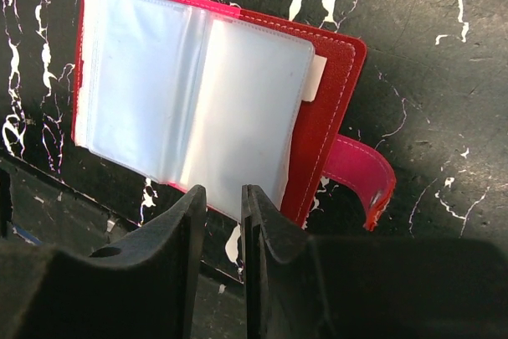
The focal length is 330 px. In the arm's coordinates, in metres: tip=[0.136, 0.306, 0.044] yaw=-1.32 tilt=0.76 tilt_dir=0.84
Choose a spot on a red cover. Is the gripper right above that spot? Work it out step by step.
Red cover: at (356, 165)
Going straight down, the gripper lands at: (242, 177)
Gap right in the picture ≈ 0.054 m
Gap up in the picture ≈ 0.014 m
Picture right, in the arm's axes = (cos(yaw), sin(yaw)) = (cos(-1.32), sin(-1.32)) = (0.248, -0.969)
Picture up, in the arm's axes = (-sin(yaw), cos(yaw)) = (0.969, 0.248)
Move = gap right × picture right + gap up × picture up = 0.054 × (0.248, -0.969) + 0.014 × (0.969, 0.248) = (0.027, -0.049) m
Target = tip + move = (0.136, 0.306) + (0.027, -0.049) = (0.163, 0.257) m
Distance to move = √(0.027² + (-0.049)²) = 0.056 m
Lined up (within 0.02 m)? 0.056 ≥ 0.02, so no
